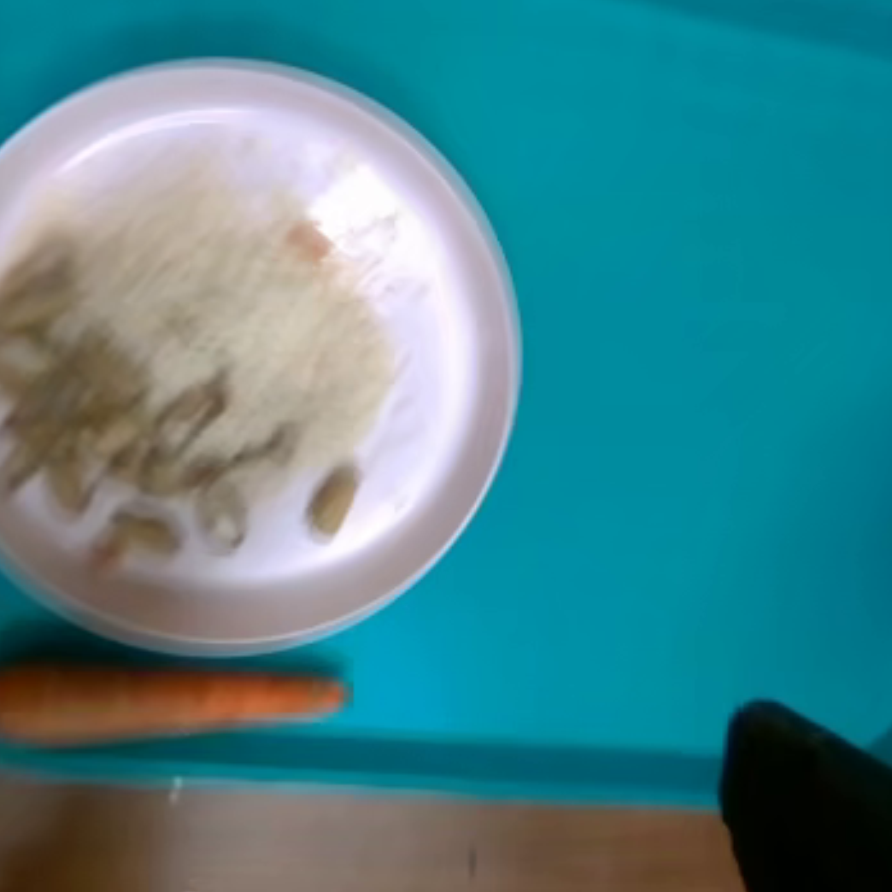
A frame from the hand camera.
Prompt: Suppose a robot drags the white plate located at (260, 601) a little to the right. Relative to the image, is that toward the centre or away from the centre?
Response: toward the centre

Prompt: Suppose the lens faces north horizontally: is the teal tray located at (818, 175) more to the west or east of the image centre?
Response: east

